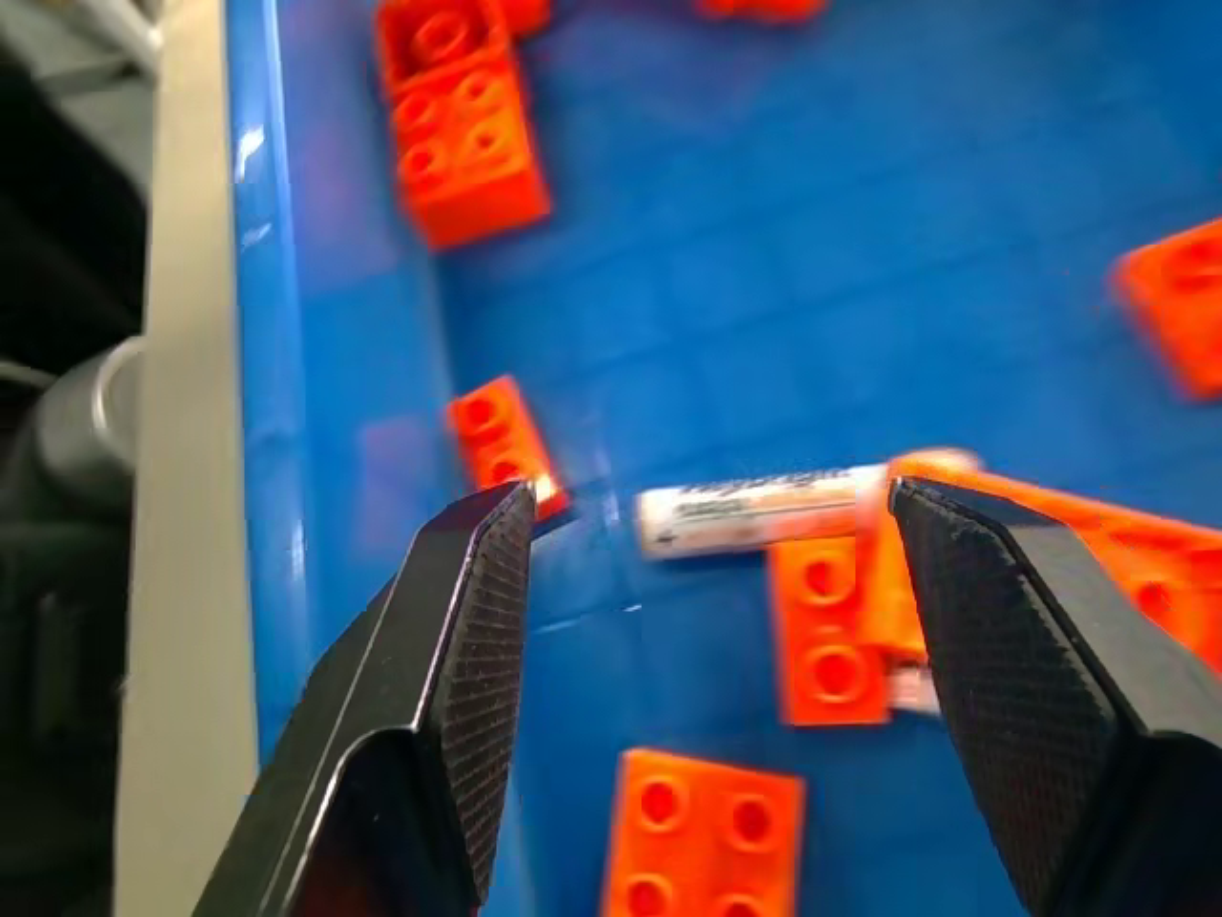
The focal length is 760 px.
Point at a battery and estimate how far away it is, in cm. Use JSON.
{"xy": [728, 516], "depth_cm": 14.8}
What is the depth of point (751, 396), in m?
0.164
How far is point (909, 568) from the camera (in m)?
0.100
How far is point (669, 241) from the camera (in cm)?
18.1
